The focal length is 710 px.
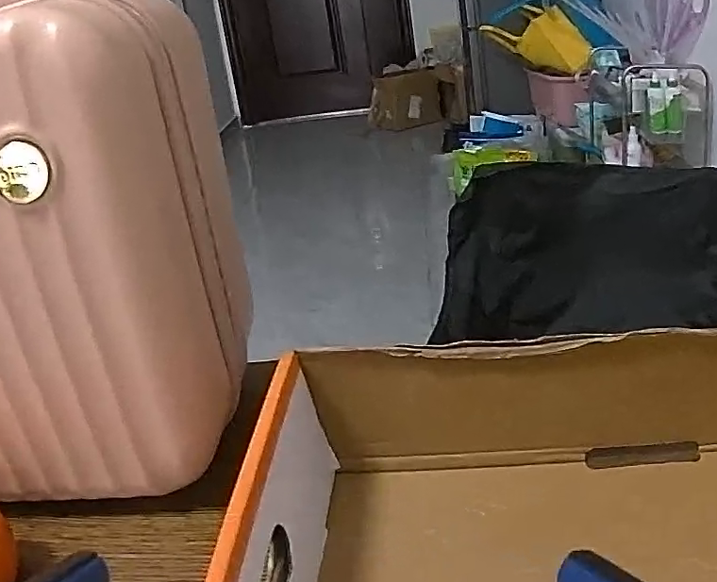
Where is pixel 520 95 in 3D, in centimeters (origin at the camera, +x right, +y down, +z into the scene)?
(63.7, -78.4, 268.3)

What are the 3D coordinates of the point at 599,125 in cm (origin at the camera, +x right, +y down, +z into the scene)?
(71.5, -50.6, 199.0)

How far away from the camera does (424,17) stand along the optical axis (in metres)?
4.244

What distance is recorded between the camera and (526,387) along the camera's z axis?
303 millimetres

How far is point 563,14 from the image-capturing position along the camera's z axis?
2210mm

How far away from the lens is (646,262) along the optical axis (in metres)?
1.018

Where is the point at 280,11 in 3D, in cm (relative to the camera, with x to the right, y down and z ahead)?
(-47.8, -179.4, 424.8)

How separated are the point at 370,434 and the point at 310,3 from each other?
14.261 ft

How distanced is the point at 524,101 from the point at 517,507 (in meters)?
2.601

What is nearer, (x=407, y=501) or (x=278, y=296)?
(x=407, y=501)

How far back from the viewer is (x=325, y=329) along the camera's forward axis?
2139 mm

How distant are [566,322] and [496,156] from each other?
1510 mm

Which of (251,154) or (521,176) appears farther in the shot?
(251,154)

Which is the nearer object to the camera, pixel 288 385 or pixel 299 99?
pixel 288 385

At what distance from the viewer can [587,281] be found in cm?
105.3

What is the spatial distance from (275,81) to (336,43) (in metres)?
0.469

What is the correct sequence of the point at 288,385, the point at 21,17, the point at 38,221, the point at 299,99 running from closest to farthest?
the point at 21,17, the point at 38,221, the point at 288,385, the point at 299,99

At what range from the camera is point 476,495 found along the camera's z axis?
1.002 ft

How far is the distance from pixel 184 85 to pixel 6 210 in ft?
0.330

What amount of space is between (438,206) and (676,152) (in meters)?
1.295

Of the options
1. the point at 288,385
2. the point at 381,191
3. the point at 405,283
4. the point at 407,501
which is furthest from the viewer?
the point at 381,191

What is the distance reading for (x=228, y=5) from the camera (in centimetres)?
422.6

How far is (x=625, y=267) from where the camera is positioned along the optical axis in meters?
1.030
